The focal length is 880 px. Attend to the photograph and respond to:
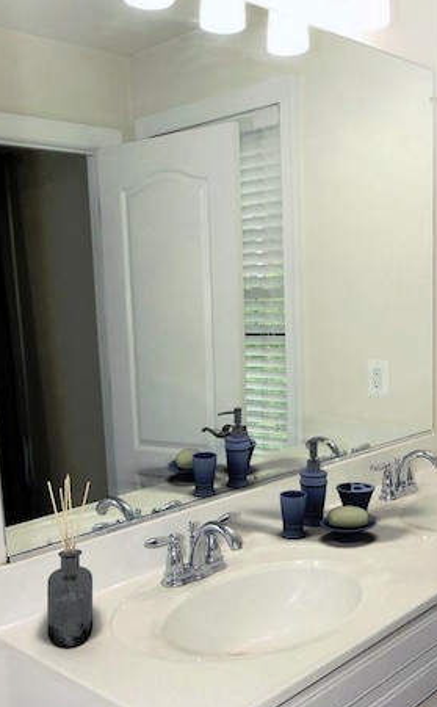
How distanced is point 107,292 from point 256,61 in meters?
0.66

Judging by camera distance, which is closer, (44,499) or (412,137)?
(44,499)

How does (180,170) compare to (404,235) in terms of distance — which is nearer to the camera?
(180,170)

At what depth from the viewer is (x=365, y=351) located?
2311 mm

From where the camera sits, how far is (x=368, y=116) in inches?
91.4

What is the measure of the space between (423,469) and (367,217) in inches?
27.3

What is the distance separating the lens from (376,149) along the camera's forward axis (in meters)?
2.36

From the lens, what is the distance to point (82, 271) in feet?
5.34

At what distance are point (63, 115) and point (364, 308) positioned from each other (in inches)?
38.8

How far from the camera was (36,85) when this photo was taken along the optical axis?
1.57 meters

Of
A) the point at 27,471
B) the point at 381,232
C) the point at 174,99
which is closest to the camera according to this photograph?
the point at 27,471

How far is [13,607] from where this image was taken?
4.71 feet

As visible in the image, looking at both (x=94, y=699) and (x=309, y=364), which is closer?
(x=94, y=699)

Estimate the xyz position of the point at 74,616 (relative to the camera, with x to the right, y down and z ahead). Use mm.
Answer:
(-224, 405, 1323)

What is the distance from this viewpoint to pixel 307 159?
2155 mm

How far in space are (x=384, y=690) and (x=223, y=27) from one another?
1.33m

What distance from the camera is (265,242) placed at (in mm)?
2032

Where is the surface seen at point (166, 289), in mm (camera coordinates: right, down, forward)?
(-100, -117, 1804)

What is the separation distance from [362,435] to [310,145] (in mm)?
709

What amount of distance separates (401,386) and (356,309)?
28 cm

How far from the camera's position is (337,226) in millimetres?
2246

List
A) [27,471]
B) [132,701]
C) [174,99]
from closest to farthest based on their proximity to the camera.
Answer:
[132,701]
[27,471]
[174,99]

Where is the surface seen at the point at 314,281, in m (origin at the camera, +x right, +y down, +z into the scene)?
(0.23, -0.16, 2.16)
